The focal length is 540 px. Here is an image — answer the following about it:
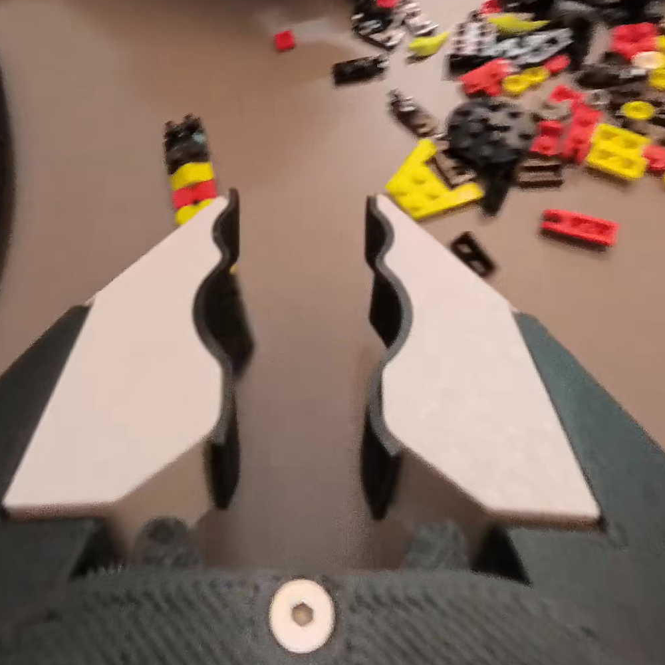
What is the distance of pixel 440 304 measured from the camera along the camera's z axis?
95 millimetres

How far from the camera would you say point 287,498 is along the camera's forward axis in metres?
0.17

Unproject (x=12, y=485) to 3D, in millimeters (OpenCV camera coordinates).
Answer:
(-39, 18, 67)

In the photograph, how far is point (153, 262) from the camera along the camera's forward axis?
10.0 cm

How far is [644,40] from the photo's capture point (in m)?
0.19

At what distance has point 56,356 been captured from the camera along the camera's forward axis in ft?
0.27

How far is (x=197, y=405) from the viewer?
0.08 m

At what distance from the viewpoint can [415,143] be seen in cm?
19.6

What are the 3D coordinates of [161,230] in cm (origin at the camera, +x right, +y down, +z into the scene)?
(-6.7, -4.1, 19.9)

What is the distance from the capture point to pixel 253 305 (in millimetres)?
188

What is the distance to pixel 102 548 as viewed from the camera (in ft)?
0.21
